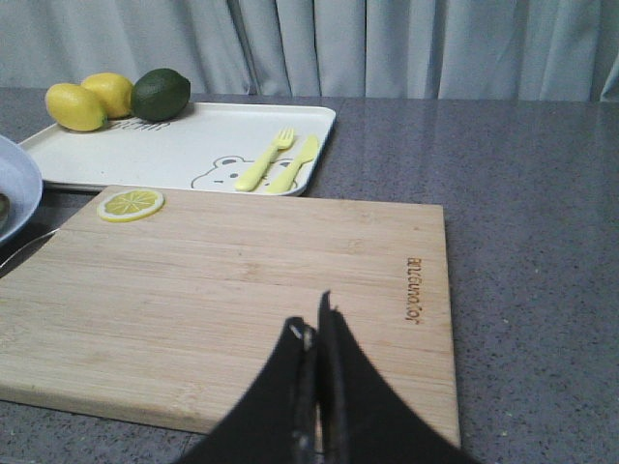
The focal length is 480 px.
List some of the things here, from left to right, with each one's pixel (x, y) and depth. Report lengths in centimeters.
- light blue plate: [20, 177], 49.6 cm
- yellow lemon: [73, 106], 62.4 cm
- yellow lemon: [114, 90], 66.7 cm
- lemon slice: [129, 205], 43.9 cm
- wooden cutting board: [167, 317], 31.7 cm
- white tray: [208, 145], 60.0 cm
- yellow fork: [250, 180], 49.7 cm
- yellow knife: [283, 182], 49.6 cm

